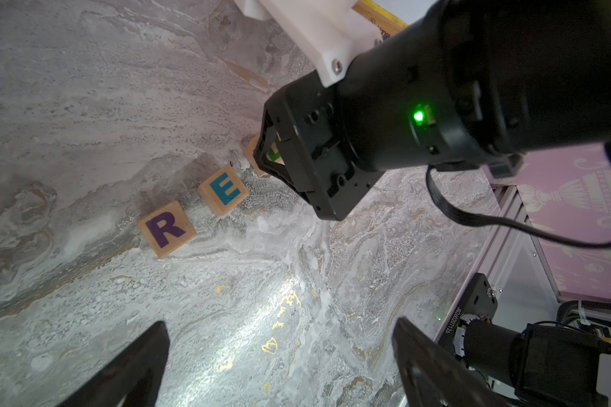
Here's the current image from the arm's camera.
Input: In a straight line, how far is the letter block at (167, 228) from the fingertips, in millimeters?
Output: 110
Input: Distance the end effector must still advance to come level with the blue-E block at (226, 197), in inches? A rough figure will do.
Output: 4
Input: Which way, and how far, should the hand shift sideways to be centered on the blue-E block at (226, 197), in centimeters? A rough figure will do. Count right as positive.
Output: -4
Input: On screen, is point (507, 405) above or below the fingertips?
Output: below
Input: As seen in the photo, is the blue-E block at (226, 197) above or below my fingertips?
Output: above
